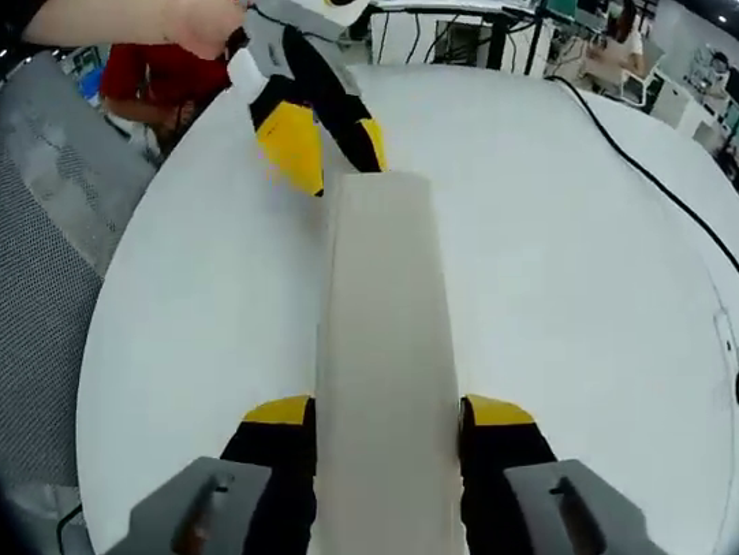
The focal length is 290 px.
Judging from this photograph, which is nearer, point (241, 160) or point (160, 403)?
point (160, 403)

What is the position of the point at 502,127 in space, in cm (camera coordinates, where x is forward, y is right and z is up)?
(24.9, 13.7, 15.6)

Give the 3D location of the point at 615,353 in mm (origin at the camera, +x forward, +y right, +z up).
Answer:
(127, 152, -49)

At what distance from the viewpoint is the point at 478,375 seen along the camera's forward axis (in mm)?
134

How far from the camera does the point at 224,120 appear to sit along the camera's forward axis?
0.301m

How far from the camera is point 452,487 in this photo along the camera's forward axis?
0.085m

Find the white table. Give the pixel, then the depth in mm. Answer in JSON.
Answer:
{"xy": [204, 320], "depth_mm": 159}

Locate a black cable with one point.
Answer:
(686, 212)

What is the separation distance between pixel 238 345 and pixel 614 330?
23.2 cm

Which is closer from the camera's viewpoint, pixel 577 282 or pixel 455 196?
pixel 577 282

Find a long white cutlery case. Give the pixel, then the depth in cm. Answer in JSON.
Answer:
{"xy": [385, 347], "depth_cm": 11.5}

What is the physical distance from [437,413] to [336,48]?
0.792ft

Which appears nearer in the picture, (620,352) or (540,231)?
(620,352)

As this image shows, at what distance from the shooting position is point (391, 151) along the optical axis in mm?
230

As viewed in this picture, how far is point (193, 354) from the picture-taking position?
148mm

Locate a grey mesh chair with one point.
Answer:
(26, 265)

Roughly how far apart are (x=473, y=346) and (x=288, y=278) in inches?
4.44

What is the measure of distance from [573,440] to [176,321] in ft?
0.814

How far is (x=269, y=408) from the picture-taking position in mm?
97

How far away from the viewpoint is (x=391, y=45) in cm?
142.3

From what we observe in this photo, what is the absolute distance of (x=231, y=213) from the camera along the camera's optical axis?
20.6 centimetres
